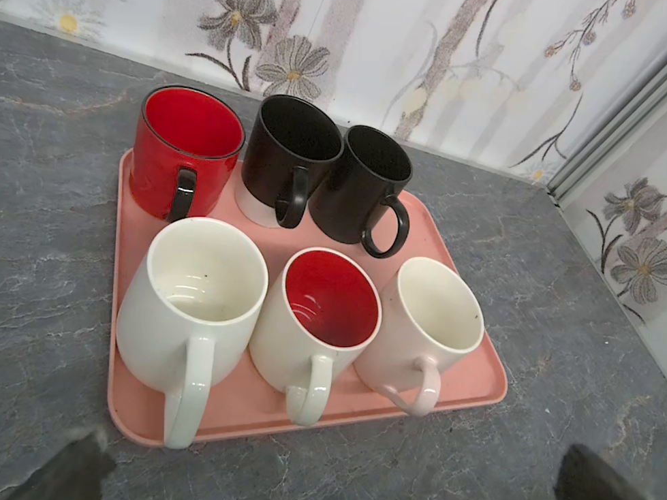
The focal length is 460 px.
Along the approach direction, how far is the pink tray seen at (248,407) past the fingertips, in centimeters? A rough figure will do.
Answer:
approximately 18 centimeters
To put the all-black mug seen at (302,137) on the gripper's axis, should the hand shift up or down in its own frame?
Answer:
down
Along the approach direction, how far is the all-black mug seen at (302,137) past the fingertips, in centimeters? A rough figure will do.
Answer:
approximately 39 centimeters
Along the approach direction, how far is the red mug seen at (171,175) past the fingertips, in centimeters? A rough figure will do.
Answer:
approximately 28 centimeters
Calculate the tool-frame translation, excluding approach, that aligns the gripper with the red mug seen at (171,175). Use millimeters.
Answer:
125 millimeters to the left and 60 millimeters down
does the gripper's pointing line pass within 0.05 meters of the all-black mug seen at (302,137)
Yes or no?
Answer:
no
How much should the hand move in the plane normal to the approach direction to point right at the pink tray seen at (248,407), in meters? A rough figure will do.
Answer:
0.06 meters to the left and 0.20 meters down
